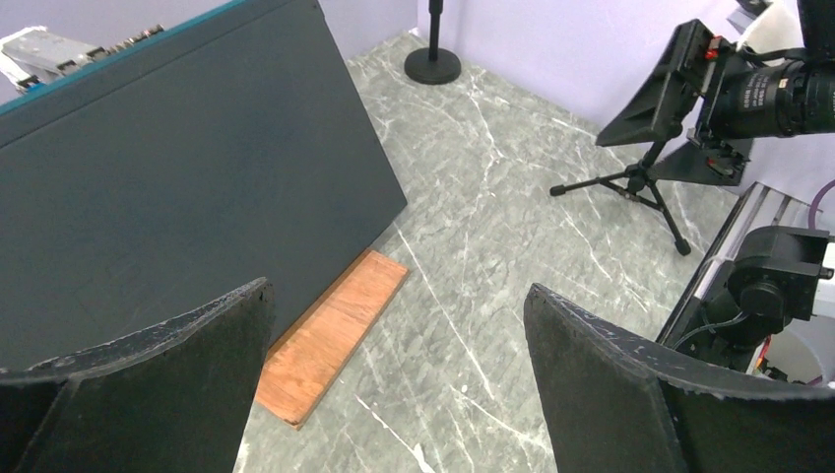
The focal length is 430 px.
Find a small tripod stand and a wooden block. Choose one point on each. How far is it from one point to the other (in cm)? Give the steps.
Small tripod stand: pixel (636, 172), depth ≈ 58.0 cm
Wooden block: pixel (308, 355), depth ≈ 46.5 cm
Difference in the image plane ≈ 47.3 cm
Depth difference = 58.0 - 46.5 = 11.5 cm
Straight-line distance = √(difference in the image plane² + depth difference²) = √(47.3² + 11.5²) = 48.7 cm
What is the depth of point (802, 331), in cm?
51.1
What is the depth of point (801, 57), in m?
0.32
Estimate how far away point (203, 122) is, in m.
0.37
